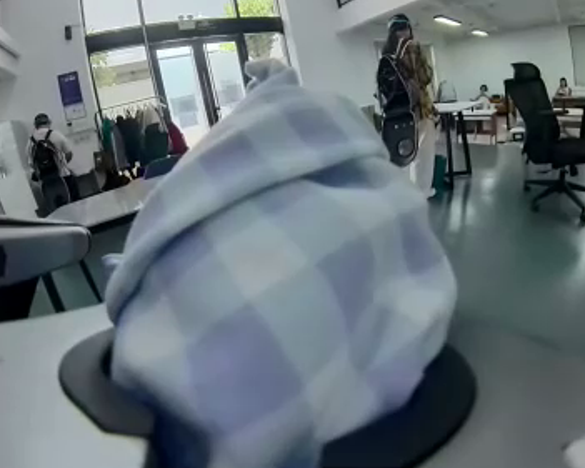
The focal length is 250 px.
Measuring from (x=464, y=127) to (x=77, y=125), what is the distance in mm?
4524

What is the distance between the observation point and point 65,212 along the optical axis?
3.314 ft

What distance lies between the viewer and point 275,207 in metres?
0.080

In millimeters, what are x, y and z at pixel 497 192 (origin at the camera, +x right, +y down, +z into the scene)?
(1765, -255, 1857)

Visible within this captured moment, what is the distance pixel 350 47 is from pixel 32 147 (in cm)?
560.2

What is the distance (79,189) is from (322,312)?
3504 millimetres

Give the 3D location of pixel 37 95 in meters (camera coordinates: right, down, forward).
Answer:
(-3.273, -1.546, 1.922)

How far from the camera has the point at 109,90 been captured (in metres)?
2.599

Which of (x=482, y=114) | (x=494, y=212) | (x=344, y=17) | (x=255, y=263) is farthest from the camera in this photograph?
(x=344, y=17)

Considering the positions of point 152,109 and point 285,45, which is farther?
point 285,45

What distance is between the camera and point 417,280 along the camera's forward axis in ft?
0.321

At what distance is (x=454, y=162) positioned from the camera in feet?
8.508

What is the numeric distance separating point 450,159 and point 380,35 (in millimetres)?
4598

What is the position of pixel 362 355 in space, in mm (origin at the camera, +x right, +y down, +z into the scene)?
(26, 46, 93)

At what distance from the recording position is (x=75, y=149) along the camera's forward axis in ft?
8.105

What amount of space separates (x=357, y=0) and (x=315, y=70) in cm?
156.0

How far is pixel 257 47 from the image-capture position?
11.640ft

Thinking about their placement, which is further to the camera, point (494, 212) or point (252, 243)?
point (494, 212)

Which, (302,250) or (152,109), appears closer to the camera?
(302,250)

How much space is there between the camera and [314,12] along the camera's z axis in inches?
138.70

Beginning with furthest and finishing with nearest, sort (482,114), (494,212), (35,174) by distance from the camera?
1. (482,114)
2. (35,174)
3. (494,212)

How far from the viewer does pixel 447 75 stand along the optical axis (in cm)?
552.6

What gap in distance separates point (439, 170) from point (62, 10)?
195.28 inches
